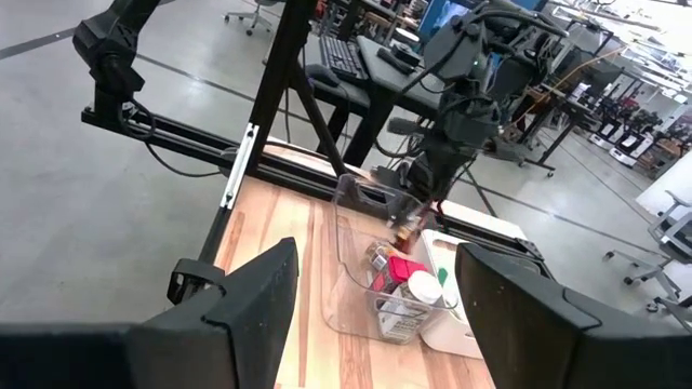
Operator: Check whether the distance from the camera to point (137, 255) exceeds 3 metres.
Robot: no
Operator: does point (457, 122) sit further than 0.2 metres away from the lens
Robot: yes
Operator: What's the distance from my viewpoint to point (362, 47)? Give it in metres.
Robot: Point (362, 47) is at a depth of 1.39 metres.
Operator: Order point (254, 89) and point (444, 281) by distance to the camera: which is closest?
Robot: Comparing how far point (254, 89) and point (444, 281) are from the camera, the nearer is point (444, 281).
